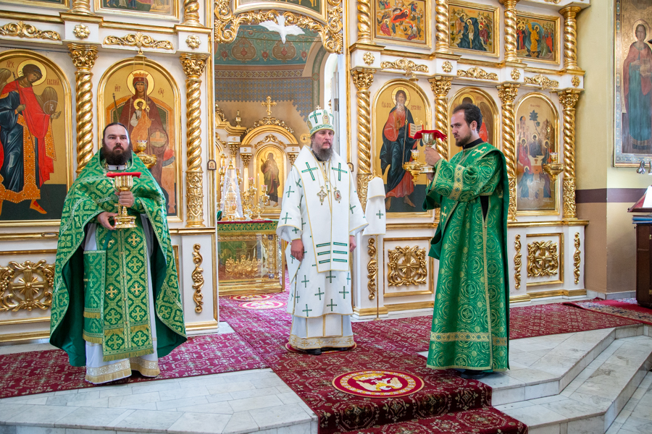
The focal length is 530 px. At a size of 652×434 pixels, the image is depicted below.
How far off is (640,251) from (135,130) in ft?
22.4

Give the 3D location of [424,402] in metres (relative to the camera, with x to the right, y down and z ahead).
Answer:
(0.70, 1.33, 3.76)

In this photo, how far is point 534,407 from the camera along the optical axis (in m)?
4.00

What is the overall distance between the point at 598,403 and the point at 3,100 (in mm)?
6214

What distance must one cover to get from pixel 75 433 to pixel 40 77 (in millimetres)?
3857

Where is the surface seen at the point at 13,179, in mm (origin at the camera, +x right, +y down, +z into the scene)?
(-3237, -386, 5445)

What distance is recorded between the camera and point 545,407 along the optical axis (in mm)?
4016

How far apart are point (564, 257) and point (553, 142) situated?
179cm

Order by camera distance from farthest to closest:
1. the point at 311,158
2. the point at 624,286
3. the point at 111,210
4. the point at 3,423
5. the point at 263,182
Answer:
the point at 263,182, the point at 624,286, the point at 311,158, the point at 111,210, the point at 3,423

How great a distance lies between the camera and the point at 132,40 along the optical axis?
227 inches

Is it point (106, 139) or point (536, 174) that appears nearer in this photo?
point (106, 139)

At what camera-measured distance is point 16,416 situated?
3.49m

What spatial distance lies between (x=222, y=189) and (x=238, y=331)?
17.7 feet

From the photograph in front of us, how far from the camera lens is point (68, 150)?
18.4ft

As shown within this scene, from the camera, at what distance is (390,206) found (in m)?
6.97

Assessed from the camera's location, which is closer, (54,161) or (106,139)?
(106,139)

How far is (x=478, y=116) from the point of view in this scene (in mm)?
4172

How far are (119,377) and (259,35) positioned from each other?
9.80 meters

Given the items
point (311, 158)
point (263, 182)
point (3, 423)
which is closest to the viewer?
point (3, 423)

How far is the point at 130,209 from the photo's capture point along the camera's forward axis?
14.2 feet

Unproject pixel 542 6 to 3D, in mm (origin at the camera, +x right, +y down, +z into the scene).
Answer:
(3297, -3208, 8016)

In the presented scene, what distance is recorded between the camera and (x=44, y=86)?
5.55 meters

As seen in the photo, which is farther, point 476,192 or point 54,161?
point 54,161
